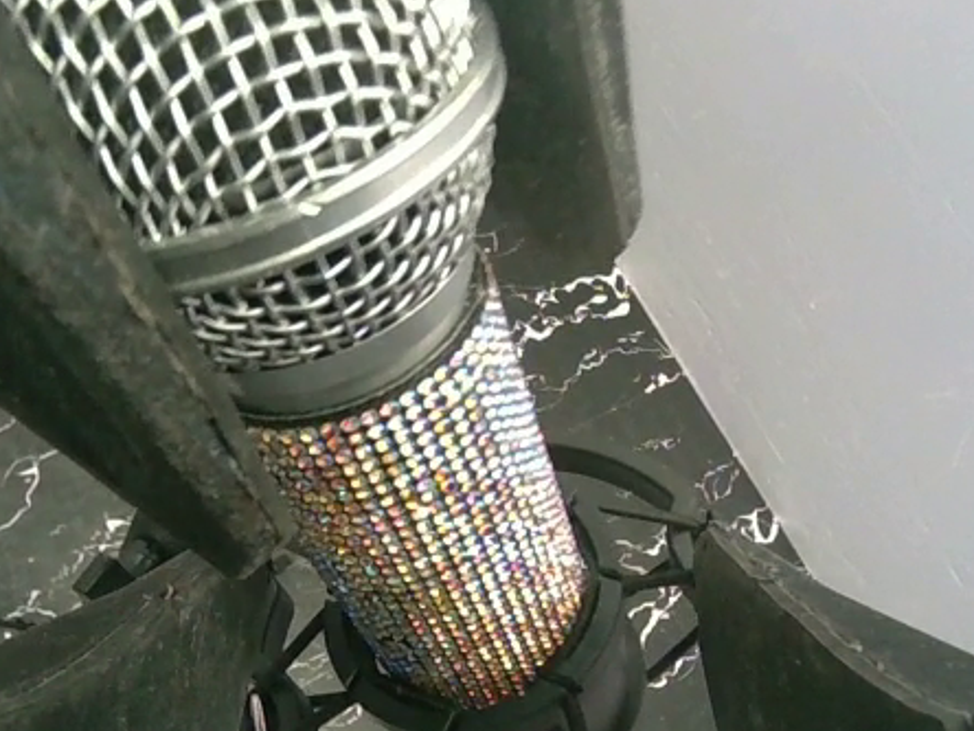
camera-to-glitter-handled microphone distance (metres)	0.07
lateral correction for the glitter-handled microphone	left
